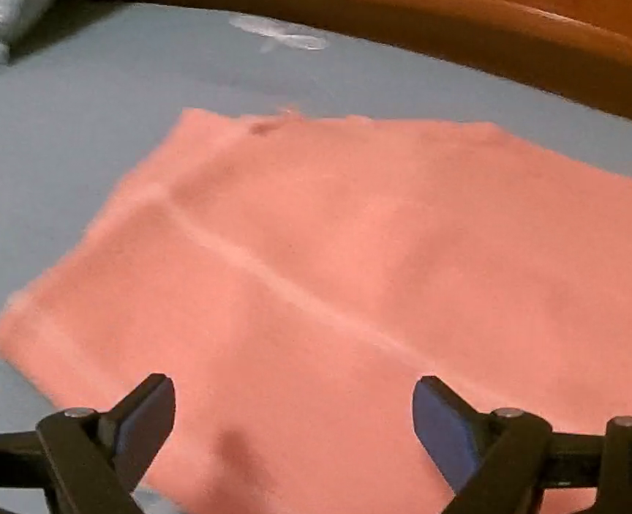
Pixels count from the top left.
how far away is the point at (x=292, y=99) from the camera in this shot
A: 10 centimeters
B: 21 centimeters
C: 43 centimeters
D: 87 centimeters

C

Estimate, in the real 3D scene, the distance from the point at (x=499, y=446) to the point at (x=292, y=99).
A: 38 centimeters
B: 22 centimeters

A

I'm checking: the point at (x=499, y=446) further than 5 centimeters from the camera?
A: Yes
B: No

A

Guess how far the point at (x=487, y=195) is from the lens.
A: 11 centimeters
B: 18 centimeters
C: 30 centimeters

C

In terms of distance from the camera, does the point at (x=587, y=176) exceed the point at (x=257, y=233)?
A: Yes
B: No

A

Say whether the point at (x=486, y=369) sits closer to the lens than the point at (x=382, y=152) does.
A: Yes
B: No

A

